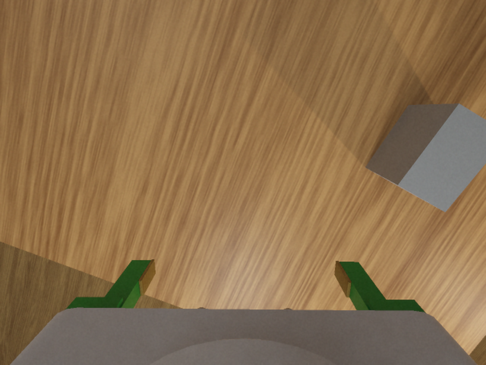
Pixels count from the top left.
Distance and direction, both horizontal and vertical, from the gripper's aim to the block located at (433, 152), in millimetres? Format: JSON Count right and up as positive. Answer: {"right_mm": 150, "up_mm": 56}
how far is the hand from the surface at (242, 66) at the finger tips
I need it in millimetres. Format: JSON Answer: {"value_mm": 200}
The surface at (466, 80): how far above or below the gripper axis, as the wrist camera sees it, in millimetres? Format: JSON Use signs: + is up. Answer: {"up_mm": 117}
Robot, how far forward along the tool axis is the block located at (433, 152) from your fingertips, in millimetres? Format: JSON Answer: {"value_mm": 74}
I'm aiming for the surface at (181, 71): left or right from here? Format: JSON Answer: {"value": "left"}
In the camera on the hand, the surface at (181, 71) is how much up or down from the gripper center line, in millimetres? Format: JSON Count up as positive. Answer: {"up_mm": 127}
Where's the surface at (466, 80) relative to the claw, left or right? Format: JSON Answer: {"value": "right"}
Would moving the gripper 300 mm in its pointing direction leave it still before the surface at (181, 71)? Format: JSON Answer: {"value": false}
